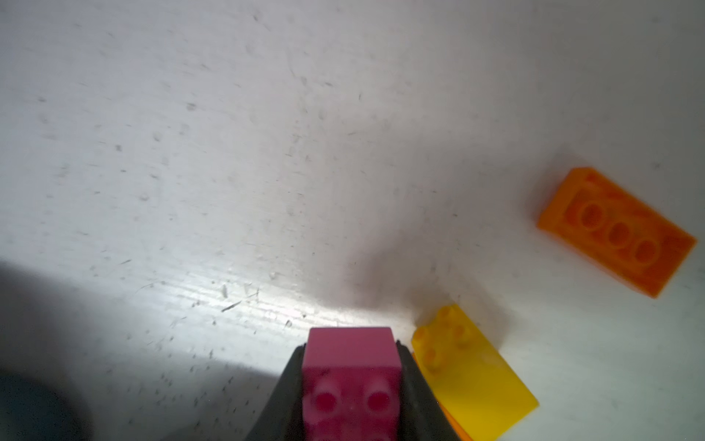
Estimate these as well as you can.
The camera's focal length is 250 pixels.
Rotating the picture 90 degrees counterclockwise, which would sit farther left, the pink brick at [349, 377] or the orange brick at [618, 232]? the orange brick
After mirroring the image left-to-right, would the pink brick at [349, 377] sit to the right or left of the loose yellow brick at [469, 374]? right
If a waterline drawn on the image rose steadily from its bottom edge, which of the pink brick at [349, 377] or the orange brick at [618, 232] would it reach first? the pink brick
Assuming the orange brick at [618, 232] and the pink brick at [349, 377] were identical in real size, which would cover fewer pixels, the orange brick at [618, 232] or the pink brick at [349, 377]? the orange brick
Numbering them 1 and 2 from the left in this photo, which gets number 1, the loose yellow brick at [469, 374] or the orange brick at [618, 232]? the loose yellow brick
If the camera may only move in a straight line, which of the pink brick at [349, 377] or the orange brick at [618, 232] is the shorter trip to bump? the pink brick
